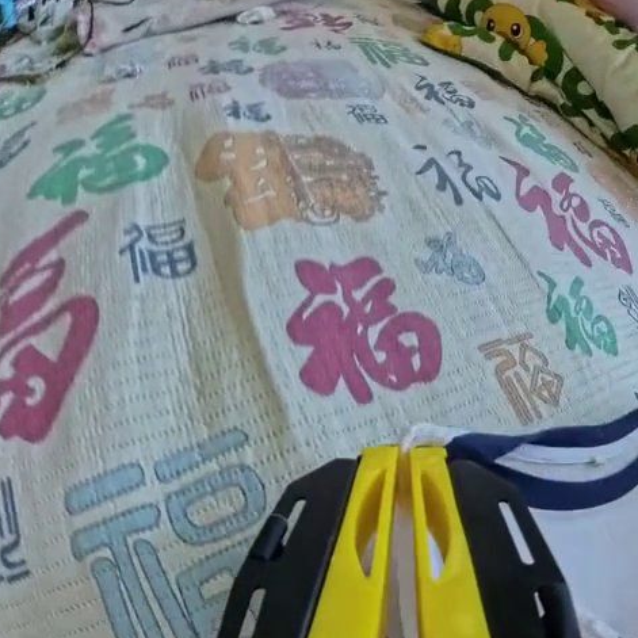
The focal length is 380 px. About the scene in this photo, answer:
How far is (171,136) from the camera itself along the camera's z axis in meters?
0.48

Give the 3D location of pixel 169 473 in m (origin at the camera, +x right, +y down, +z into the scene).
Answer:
(-0.112, 0.103, 0.253)

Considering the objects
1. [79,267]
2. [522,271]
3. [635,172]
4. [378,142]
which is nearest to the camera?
[79,267]

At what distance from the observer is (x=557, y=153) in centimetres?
68.8

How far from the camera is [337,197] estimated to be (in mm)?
440

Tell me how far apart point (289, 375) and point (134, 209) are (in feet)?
0.85

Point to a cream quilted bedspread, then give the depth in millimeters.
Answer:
(198, 224), 392 millimeters

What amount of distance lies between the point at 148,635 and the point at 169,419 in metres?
0.16

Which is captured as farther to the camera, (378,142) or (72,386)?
(378,142)

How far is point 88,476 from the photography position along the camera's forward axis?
243 mm

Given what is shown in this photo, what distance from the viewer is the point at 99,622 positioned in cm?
18.6

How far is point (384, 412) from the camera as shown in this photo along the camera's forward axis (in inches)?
11.87

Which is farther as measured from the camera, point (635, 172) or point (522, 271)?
point (635, 172)

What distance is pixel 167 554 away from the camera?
0.724 feet

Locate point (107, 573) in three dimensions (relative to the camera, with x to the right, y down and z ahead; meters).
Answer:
(-0.158, 0.158, 0.206)

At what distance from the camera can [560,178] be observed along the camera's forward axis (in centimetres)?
61.5

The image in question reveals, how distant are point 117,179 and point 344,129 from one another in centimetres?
30.6

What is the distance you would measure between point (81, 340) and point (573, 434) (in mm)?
469
